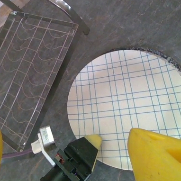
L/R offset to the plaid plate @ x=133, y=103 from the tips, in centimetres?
15.6 centimetres right, more or less.
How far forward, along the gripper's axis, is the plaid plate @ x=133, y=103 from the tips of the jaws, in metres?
Close to 0.272 metres.
